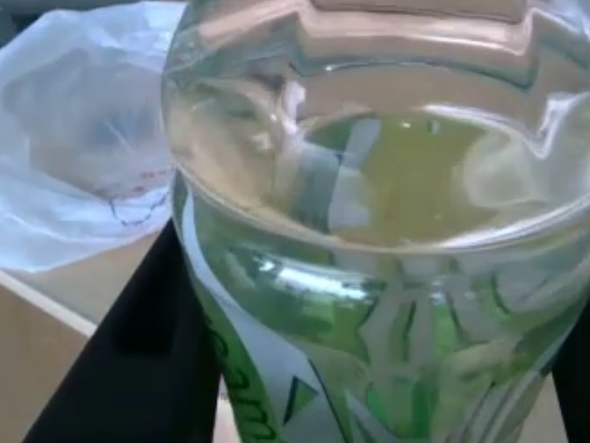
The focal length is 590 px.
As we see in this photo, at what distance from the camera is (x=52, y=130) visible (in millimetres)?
658

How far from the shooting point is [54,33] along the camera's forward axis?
0.605 m

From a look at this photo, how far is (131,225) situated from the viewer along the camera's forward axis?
0.517 metres

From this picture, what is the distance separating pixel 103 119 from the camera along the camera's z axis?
2.282 ft

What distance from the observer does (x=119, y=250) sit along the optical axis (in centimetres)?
52.2

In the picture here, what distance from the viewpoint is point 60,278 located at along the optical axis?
0.498 metres

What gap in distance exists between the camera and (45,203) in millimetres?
565

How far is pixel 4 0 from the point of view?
2.980 feet
